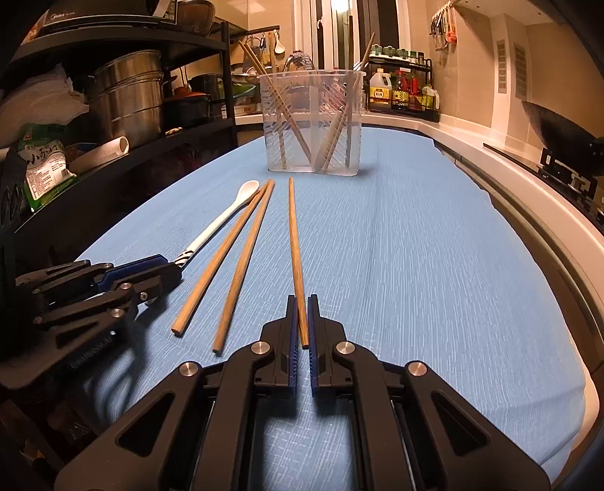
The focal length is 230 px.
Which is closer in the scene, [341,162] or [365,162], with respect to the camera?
[341,162]

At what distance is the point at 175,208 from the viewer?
25.6cm

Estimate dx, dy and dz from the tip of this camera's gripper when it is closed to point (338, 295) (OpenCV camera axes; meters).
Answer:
(0.021, -0.007, 0.009)

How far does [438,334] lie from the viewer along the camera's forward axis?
0.108 meters

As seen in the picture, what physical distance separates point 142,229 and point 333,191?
9.07 inches

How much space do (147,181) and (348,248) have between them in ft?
2.605

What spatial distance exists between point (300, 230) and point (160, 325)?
134 mm

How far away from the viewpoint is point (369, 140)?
0.512 meters

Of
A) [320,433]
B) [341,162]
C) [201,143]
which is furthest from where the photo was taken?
[201,143]

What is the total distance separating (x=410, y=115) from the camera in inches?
41.35

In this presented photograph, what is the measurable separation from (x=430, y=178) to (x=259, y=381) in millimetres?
361

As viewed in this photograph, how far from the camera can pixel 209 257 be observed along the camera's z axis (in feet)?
0.571

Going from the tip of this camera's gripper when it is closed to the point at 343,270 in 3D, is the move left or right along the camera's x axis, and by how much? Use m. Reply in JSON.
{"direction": "right", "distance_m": 0.027}

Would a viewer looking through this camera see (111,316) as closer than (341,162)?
Yes

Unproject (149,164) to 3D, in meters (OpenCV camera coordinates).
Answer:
(-0.528, -0.288, 0.643)

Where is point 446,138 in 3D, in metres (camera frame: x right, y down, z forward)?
(0.407, -0.307, 0.504)

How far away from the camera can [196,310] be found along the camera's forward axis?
130 mm

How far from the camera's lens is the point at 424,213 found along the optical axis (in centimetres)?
22.0

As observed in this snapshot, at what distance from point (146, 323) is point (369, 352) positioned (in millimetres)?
132

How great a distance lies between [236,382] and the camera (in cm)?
6.3

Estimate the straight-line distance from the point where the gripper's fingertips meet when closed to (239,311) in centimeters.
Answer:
3.7

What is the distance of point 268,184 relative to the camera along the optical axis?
0.284 meters

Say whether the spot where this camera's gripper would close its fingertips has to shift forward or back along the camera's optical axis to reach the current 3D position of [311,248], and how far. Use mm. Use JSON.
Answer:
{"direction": "forward", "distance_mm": 48}

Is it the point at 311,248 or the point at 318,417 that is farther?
the point at 311,248

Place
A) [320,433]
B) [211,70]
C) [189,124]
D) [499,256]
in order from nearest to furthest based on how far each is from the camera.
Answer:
[320,433] < [499,256] < [189,124] < [211,70]

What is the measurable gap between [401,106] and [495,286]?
1.295 meters

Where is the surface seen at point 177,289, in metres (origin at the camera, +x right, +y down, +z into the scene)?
(-0.087, 0.029, 0.144)
